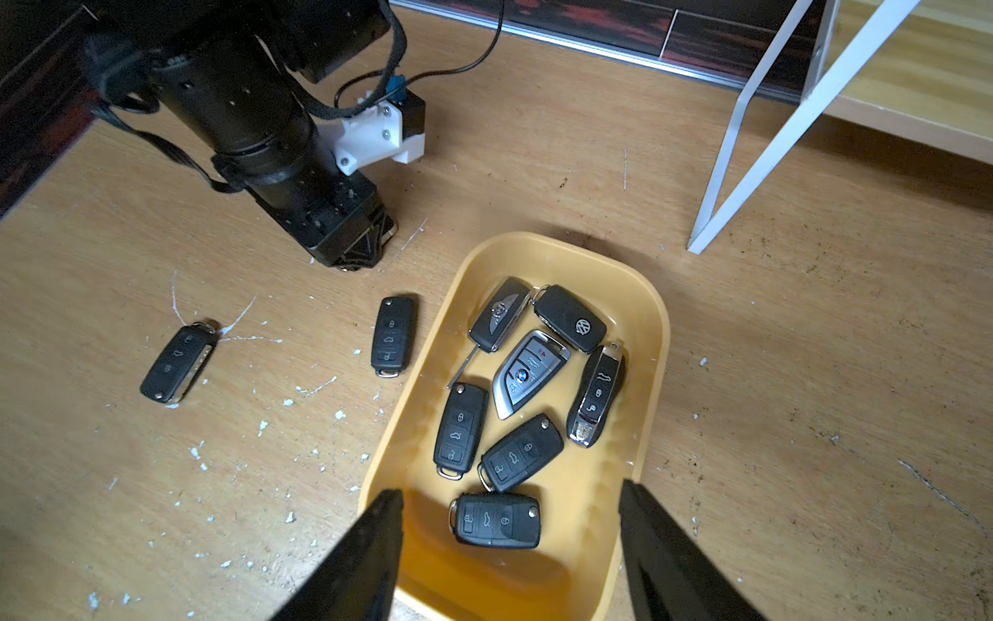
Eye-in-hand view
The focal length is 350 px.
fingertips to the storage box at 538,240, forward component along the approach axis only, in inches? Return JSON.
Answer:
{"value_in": 8.4}
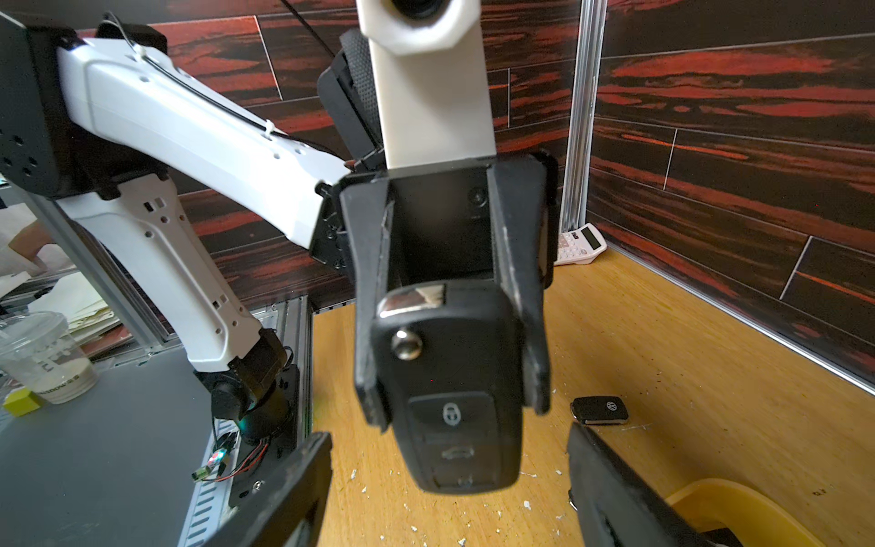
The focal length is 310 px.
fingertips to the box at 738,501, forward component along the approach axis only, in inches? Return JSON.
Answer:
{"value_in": 4.1}
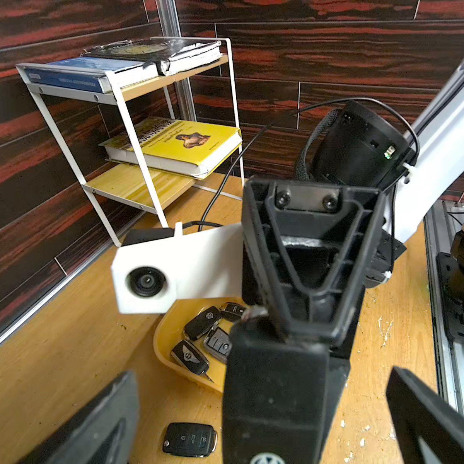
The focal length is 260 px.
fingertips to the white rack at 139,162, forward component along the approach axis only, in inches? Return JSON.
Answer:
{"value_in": 13.0}
